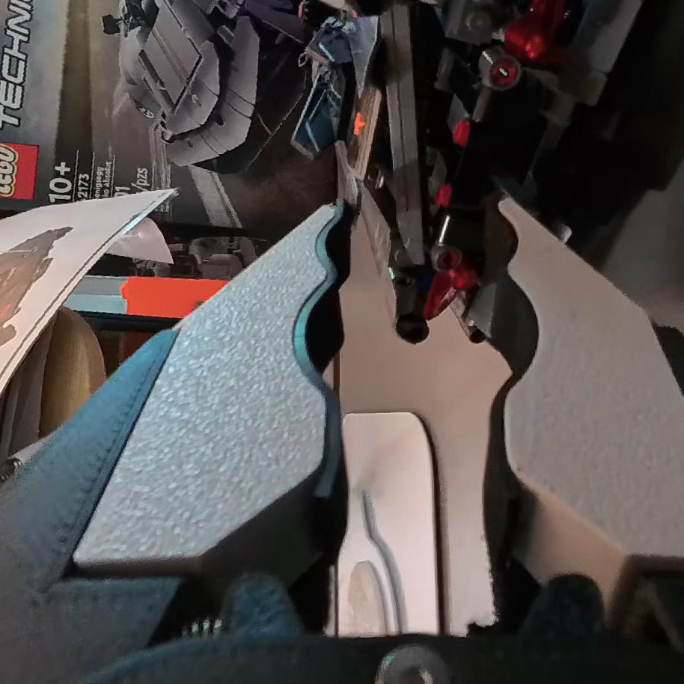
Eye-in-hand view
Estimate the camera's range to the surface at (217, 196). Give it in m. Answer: 0.467 metres
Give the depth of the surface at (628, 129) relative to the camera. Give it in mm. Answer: 160 millimetres
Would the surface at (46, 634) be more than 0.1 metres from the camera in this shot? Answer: No
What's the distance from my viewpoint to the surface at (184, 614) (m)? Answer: 0.067 metres
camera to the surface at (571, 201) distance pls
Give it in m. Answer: 0.153 metres
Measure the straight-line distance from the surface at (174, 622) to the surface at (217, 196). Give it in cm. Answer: 43.3 centimetres
